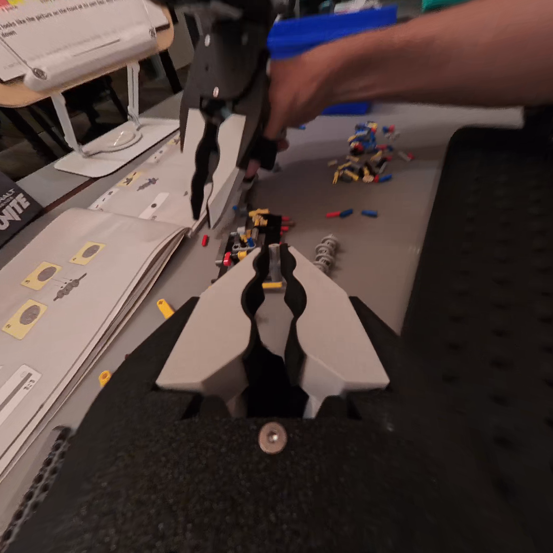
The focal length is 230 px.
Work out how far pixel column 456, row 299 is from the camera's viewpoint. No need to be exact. 7 inches
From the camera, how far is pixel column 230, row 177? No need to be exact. 8 inches
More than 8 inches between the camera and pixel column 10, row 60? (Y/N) Y
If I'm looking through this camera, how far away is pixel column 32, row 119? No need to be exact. 83 inches
